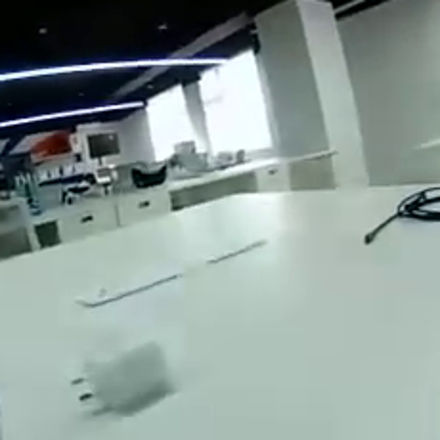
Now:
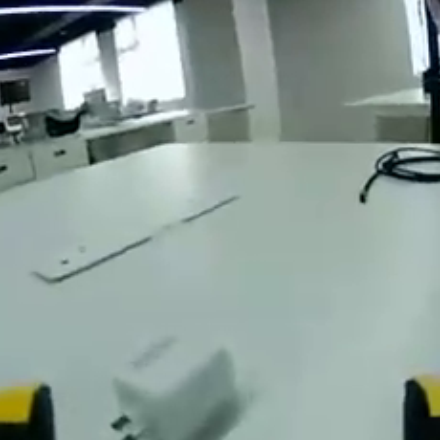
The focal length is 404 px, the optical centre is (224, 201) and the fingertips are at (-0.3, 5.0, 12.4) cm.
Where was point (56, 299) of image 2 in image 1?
[87, 323]
